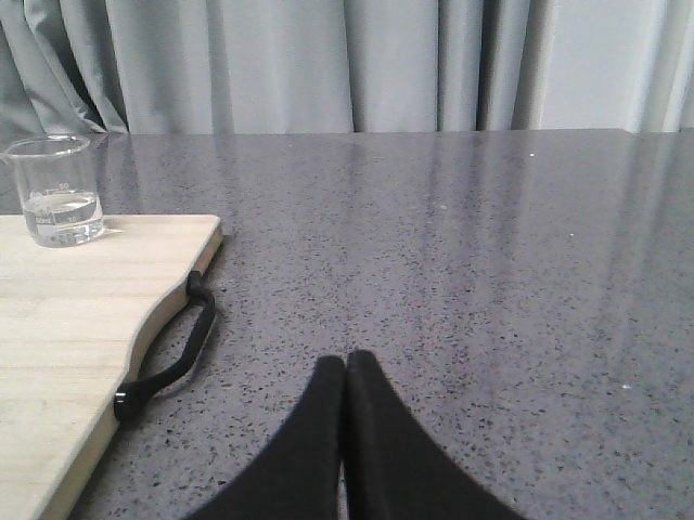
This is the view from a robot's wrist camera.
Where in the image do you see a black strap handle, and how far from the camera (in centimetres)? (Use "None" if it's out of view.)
<172, 348>, 27.0 cm
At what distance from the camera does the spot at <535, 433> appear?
21.6 cm
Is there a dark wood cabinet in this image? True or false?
False
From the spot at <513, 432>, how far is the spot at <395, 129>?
54.1 cm
